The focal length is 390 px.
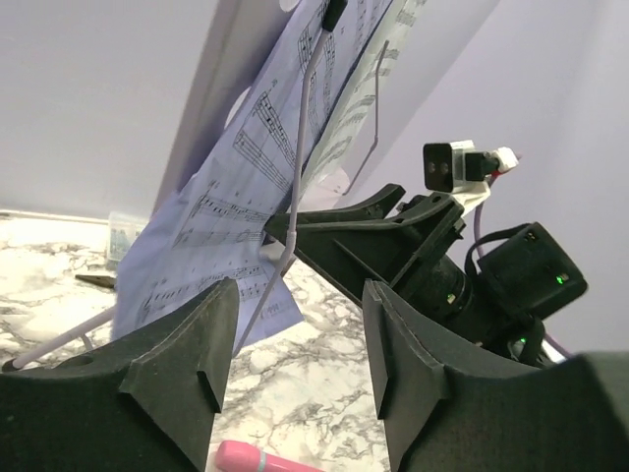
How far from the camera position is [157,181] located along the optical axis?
0.83m

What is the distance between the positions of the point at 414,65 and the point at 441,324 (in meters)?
0.81

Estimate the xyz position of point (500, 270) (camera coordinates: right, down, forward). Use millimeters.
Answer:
(143, 24, 300)

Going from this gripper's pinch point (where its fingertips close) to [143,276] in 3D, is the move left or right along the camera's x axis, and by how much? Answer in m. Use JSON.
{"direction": "left", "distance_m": 0.048}

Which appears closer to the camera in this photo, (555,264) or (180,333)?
(180,333)

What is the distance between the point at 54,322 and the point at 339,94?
2.005 ft

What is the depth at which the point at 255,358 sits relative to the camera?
30.74 inches

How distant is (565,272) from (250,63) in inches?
10.93

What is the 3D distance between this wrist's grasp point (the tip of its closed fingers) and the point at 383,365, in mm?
49

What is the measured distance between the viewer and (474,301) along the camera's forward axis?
0.31m

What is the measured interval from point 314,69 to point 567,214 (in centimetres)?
79.6

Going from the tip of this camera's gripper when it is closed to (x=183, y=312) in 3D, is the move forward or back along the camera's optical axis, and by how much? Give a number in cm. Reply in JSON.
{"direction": "back", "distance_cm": 4.3}

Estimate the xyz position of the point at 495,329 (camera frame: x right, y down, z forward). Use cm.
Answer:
(14.6, 7.3, 31.5)

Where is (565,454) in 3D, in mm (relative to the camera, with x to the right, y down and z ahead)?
(24, 21, 37)

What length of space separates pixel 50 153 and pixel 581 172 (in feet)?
3.31

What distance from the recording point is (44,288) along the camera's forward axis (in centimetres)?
64.2

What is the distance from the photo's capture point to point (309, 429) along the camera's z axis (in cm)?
72.8

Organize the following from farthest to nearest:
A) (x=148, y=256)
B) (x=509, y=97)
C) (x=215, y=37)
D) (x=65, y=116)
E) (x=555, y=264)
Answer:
(x=509, y=97)
(x=65, y=116)
(x=555, y=264)
(x=148, y=256)
(x=215, y=37)

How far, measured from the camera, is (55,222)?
2.466 feet

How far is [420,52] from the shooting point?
90.6 cm

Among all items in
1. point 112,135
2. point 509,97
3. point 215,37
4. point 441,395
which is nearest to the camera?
point 441,395

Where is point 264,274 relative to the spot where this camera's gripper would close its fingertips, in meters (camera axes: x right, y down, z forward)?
(-0.033, 0.007, 0.140)

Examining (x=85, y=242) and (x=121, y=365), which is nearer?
(x=121, y=365)

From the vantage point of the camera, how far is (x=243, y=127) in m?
0.13

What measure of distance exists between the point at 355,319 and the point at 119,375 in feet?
3.40

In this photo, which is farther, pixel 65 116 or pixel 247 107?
pixel 65 116

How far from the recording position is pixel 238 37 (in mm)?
92
